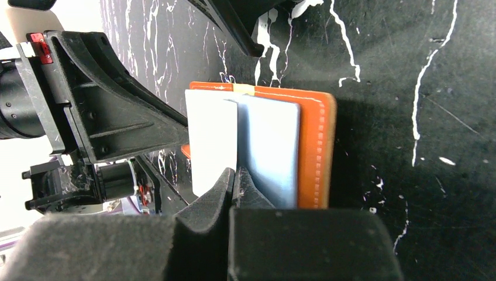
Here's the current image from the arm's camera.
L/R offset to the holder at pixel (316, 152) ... 34mm right
